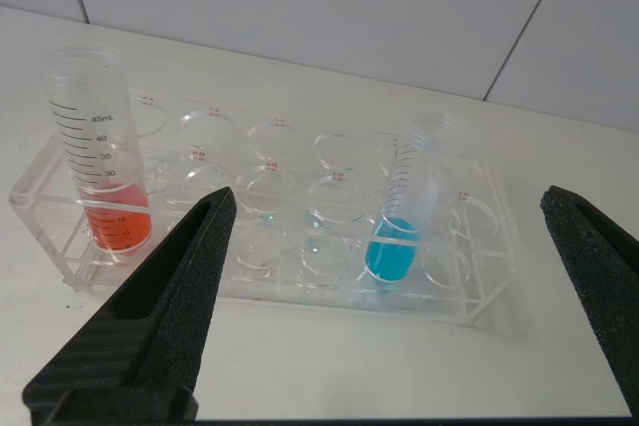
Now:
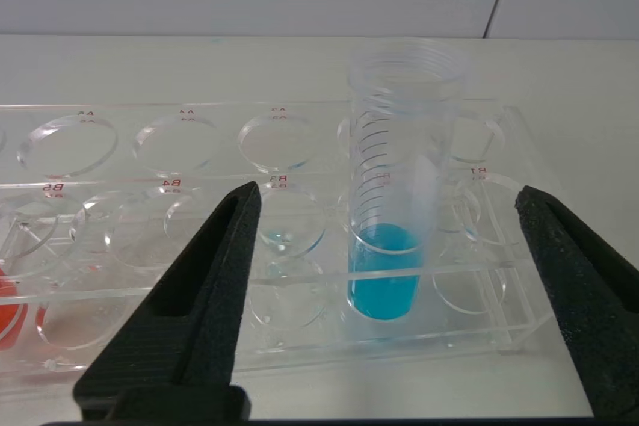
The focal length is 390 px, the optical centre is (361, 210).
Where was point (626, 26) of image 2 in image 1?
[593, 113]
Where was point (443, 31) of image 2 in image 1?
[453, 90]
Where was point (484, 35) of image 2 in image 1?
[484, 99]
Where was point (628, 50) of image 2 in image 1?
[592, 131]
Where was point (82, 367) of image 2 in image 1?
hidden
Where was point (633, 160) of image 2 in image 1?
hidden
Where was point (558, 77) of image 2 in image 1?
[535, 142]
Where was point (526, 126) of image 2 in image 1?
[504, 174]
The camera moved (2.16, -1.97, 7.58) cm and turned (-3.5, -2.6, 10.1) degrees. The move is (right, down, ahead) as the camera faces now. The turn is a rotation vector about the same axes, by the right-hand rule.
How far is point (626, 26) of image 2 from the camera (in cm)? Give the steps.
Match in image 1: (593, 113)
Lens distortion: small
Corrected for the turn = (593, 113) rotated by (3.5, 2.6, -10.1) degrees = (599, 41)
Disparity in x = 599 - 626 = -27 px
Pixels from centre = 599 - 361 = 238 px
Depth = (focal length * move right - pixels from centre * move ahead) / disparity = (390 * 2.16 - 238 * 7.58) / (-27) = (842.4 - 1804.04) / (-27) = -961.64 / (-27) = 35.6 cm
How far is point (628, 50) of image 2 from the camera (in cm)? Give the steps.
Match in image 1: (592, 131)
Lens distortion: small
Corrected for the turn = (592, 131) rotated by (3.5, 2.6, -10.1) degrees = (600, 60)
Disparity in x = 600 - 628 = -28 px
Pixels from centre = 600 - 361 = 239 px
Depth = (focal length * move right - pixels from centre * move ahead) / disparity = (390 * 2.16 - 239 * 7.58) / (-28) = (842.4 - 1811.62) / (-28) = -969.22 / (-28) = 34.6 cm
